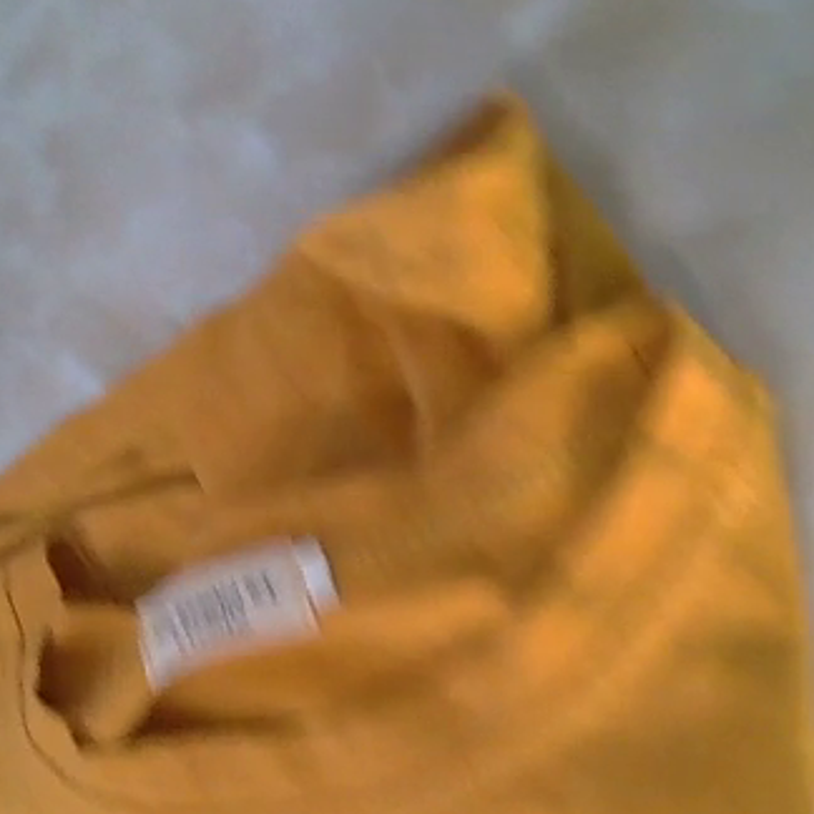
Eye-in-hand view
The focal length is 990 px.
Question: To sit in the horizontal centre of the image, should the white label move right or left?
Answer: right

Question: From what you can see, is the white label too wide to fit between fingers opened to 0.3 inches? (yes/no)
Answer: yes

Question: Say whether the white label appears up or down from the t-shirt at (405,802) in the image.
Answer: up

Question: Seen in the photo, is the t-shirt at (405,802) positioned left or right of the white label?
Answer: right

